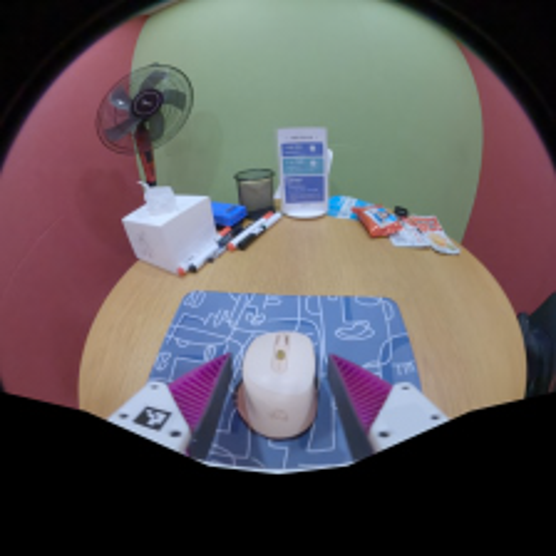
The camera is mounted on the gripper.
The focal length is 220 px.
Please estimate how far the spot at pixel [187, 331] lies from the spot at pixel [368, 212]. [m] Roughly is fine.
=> Approx. 0.41 metres.
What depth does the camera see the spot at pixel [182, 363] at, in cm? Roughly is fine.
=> Approx. 21 centimetres.
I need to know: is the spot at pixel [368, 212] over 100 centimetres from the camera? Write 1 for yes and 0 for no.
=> 0
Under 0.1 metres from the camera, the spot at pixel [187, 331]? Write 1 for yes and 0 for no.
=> 0
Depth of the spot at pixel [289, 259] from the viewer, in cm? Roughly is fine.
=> Approx. 36 centimetres.
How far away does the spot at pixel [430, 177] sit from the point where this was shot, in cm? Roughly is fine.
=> Approx. 101 centimetres.
